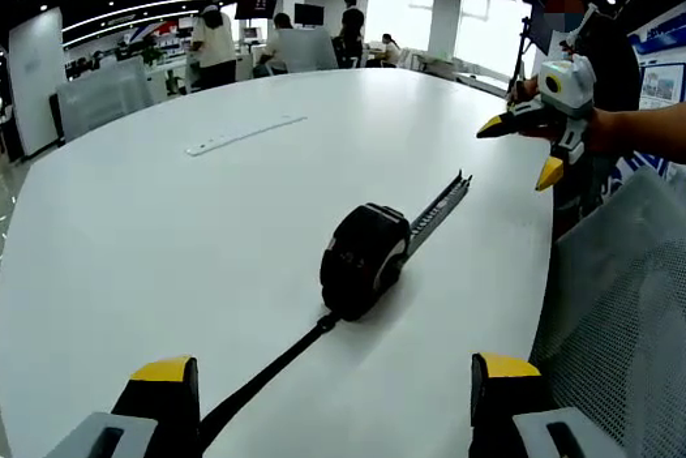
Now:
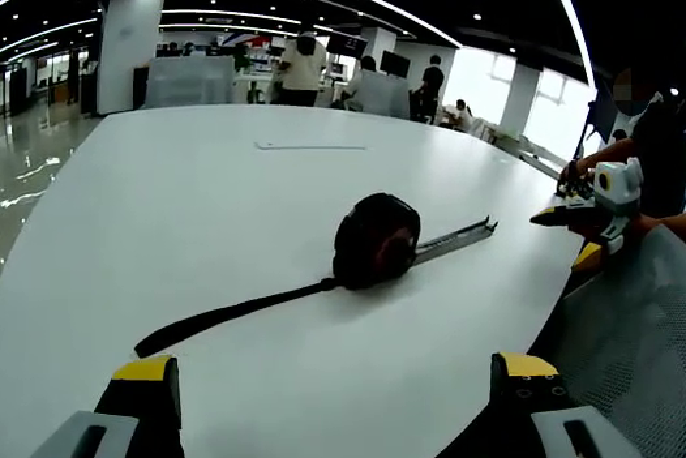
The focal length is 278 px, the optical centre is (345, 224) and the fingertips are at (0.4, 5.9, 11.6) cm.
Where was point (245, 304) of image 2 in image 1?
[254, 382]
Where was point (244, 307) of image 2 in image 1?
[254, 385]
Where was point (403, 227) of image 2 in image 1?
[396, 244]
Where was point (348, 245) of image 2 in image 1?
[336, 281]
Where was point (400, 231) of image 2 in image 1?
[393, 249]
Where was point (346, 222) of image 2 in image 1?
[328, 256]
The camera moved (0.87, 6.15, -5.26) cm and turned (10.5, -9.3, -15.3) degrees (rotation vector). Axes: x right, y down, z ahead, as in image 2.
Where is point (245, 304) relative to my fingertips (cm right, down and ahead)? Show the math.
Same point in image 1: (254, 382)
Lens distortion: too large to triangulate
Estimated depth ≈ 21.8 cm
Right of the camera ≈ -8.4 cm
Down from the camera ≈ 6.8 cm
Offset = (right, down, depth) - fingertips = (-8.4, 6.8, 21.8) - (0.4, 5.9, 11.6) = (-8.8, 0.9, 10.2) cm
Between the fingers? no
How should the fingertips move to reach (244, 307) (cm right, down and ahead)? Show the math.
Same point in image 1: (254, 385)
Lens distortion: too large to triangulate
Estimated depth ≈ 21.6 cm
Right of the camera ≈ -8.5 cm
Down from the camera ≈ 7.0 cm
Offset = (right, down, depth) - fingertips = (-8.5, 7.0, 21.6) - (0.4, 5.9, 11.6) = (-8.9, 1.1, 10.0) cm
Between the fingers? no
